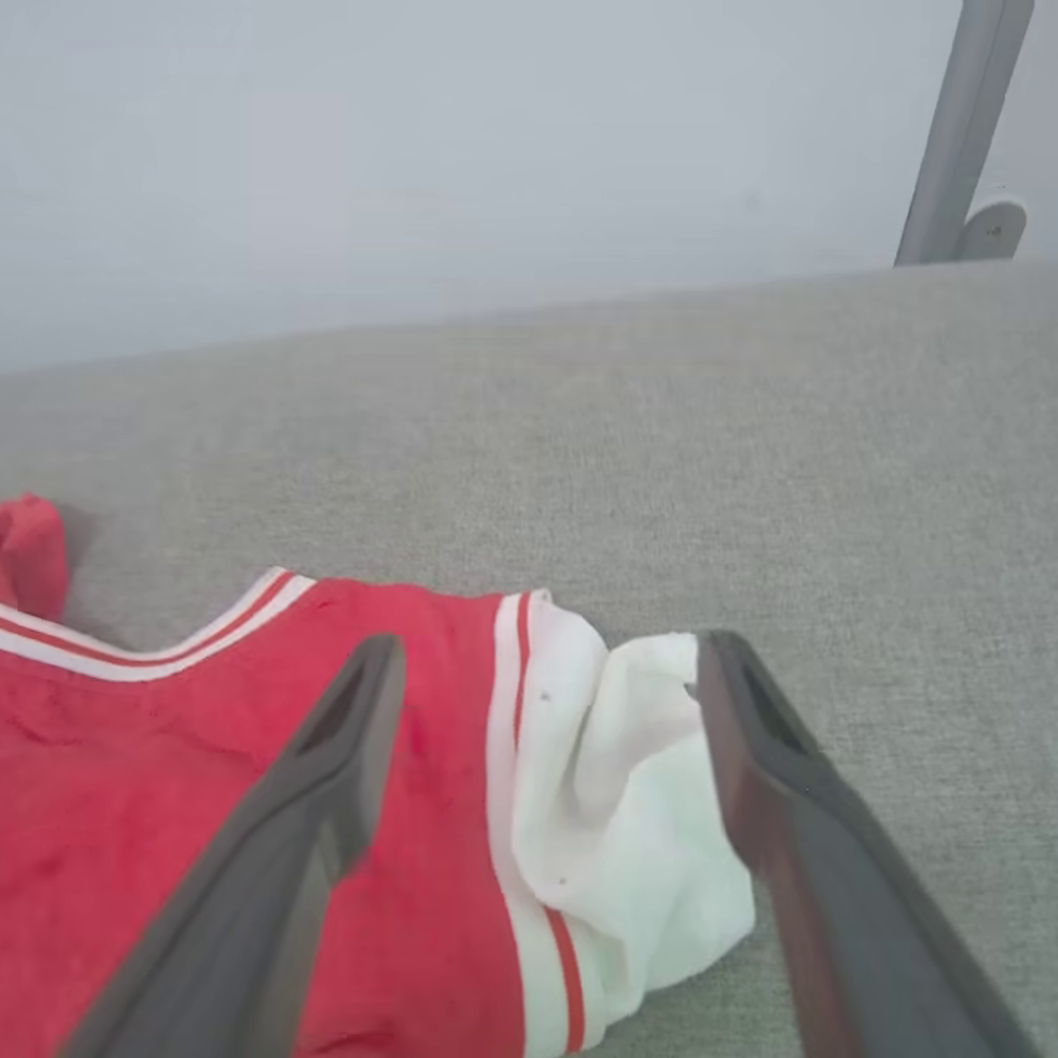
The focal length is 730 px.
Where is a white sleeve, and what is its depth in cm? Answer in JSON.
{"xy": [629, 864], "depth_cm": 16.2}
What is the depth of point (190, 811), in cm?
18.9
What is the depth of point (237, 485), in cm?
29.8
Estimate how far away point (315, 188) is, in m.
0.448
